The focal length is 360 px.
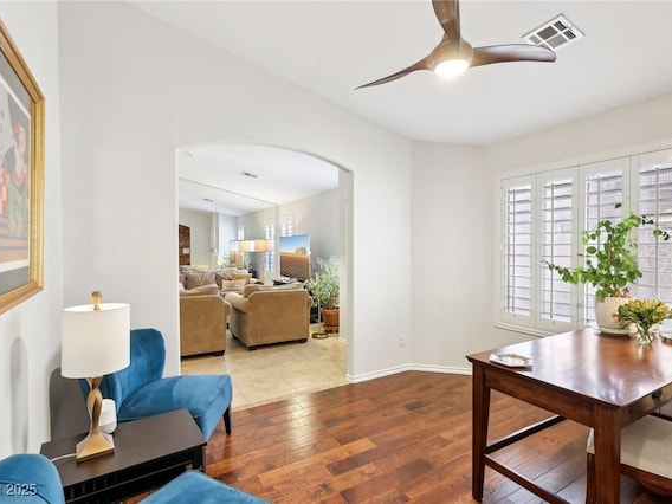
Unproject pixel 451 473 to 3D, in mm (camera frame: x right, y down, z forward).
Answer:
(721, 1381, 2193)

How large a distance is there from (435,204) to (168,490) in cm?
349

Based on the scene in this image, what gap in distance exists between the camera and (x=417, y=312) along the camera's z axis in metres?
4.08

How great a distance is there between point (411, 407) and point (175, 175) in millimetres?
2762

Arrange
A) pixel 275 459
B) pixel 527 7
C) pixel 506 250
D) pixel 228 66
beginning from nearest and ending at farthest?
pixel 527 7 < pixel 275 459 < pixel 228 66 < pixel 506 250

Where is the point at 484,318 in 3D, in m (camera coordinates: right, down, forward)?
(1.67, 0.75, 3.93)

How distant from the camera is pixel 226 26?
2760 mm

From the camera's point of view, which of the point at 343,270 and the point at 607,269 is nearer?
the point at 607,269

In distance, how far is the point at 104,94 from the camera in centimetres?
262

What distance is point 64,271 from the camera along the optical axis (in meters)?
2.50

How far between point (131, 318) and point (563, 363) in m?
2.87

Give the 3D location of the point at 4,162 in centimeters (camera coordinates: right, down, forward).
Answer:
(-118, -32, 131)

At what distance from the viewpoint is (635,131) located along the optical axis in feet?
9.03

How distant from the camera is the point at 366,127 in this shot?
12.5 ft

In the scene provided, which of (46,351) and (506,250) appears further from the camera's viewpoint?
(506,250)

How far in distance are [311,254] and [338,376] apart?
3.98 m

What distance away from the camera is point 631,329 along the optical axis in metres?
2.53

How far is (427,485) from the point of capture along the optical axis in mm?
2090

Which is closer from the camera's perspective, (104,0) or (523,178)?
(104,0)

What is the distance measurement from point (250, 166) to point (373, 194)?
3.11m

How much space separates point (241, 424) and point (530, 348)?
7.27 feet

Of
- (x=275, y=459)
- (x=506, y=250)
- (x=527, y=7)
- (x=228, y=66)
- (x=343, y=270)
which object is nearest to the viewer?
(x=527, y=7)

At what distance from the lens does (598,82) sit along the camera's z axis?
255 centimetres
